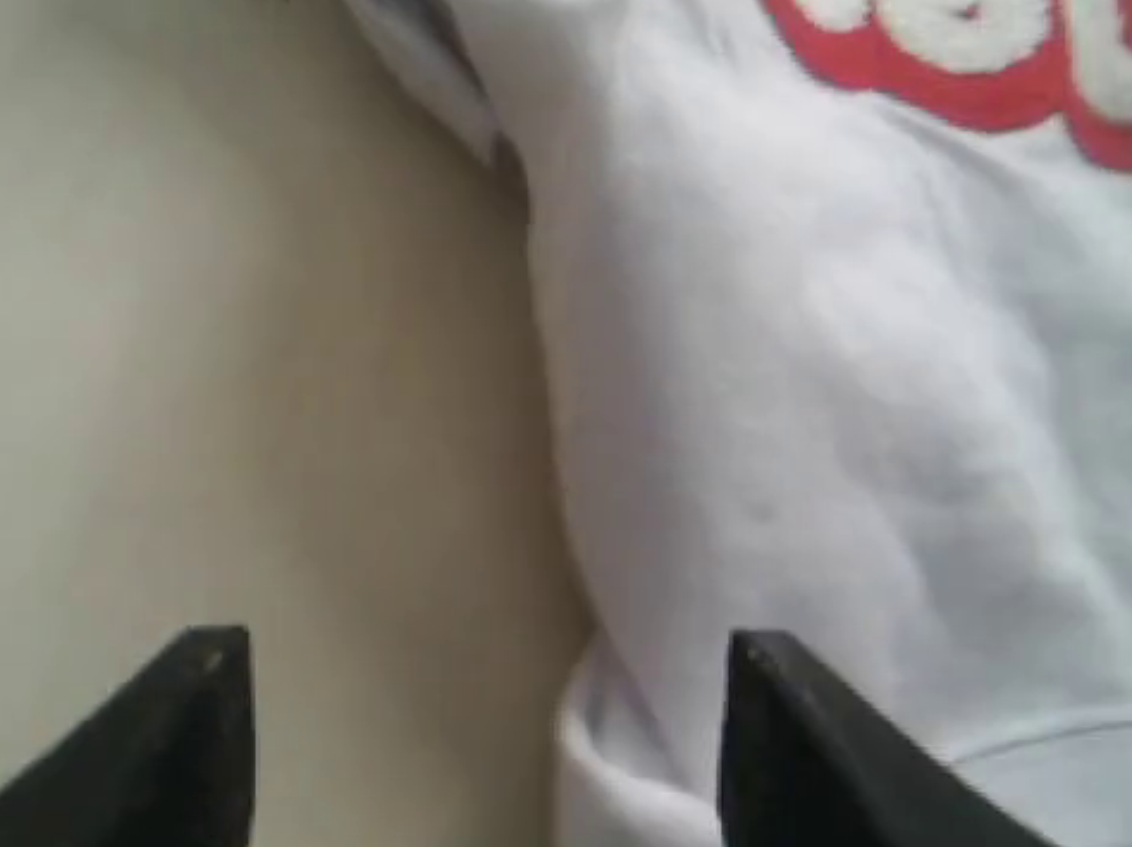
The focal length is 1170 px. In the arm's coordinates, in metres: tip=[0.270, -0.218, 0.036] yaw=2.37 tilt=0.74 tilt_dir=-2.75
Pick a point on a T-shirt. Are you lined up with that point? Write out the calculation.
T-shirt: at (884, 156)
Spot straight below the gripper: (363, 732)
Offset right in the picture ≈ 0.076 m
Offset up in the picture ≈ 0.092 m
Picture right, in the arm's axes = (cos(yaw), sin(yaw)) = (cos(2.37), sin(2.37)) = (-0.717, 0.697)
Picture up, in the arm's axes = (-sin(yaw), cos(yaw)) = (-0.697, -0.717)
Move = offset right * picture right + offset up * picture up = 0.076 * (-0.717, 0.697) + 0.092 * (-0.697, -0.717) = (-0.119, -0.013) m
Target = tip + move = (0.270, -0.218) + (-0.119, -0.013) = (0.151, -0.231) m
Distance to move = sqrt((-0.119)^2 + (-0.013)^2) = 0.120 m
Lined up (within 0.02 m)? 0.120 >= 0.02, so no
